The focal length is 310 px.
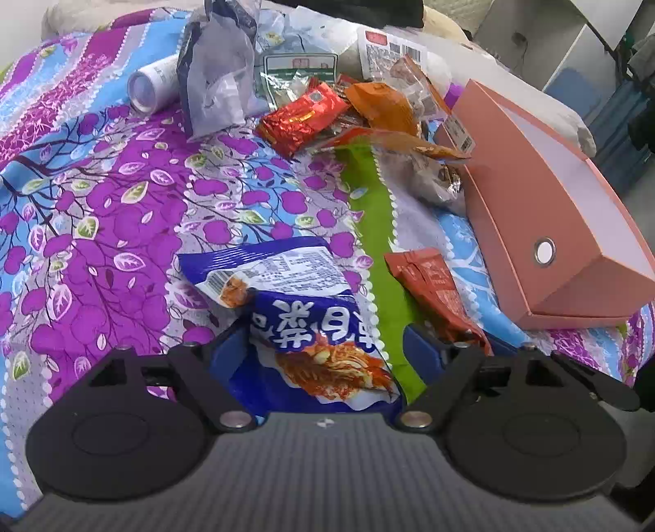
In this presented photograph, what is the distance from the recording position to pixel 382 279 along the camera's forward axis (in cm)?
23.4

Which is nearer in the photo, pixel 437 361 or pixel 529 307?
pixel 437 361

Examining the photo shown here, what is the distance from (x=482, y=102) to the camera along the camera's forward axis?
31.9 centimetres

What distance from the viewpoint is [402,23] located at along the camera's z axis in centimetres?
71.8

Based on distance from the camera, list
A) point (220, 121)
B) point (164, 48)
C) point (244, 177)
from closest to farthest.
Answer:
point (220, 121), point (244, 177), point (164, 48)

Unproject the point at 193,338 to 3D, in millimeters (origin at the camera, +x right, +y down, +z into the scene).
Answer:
(-79, 47, 166)

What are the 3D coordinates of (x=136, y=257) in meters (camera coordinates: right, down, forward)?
(-0.128, -0.001, 0.180)

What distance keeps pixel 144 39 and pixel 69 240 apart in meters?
0.403

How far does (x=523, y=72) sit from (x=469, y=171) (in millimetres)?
2120

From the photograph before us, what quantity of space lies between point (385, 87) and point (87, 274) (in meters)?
0.362

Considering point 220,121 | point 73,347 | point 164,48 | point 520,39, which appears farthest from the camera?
point 520,39

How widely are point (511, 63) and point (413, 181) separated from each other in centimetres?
228.8

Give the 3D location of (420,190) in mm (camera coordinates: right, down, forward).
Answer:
(98, -71, 305)

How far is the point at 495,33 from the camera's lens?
1.474 m

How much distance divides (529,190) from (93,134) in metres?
0.439

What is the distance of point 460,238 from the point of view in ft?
0.997

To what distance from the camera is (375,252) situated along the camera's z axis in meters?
0.248

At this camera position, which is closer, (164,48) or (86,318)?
(86,318)

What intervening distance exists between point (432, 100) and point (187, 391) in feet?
1.263

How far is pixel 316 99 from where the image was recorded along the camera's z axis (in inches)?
12.70

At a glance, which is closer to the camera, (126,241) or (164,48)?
(126,241)

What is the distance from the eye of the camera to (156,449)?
45mm

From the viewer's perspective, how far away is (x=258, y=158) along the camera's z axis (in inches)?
11.24
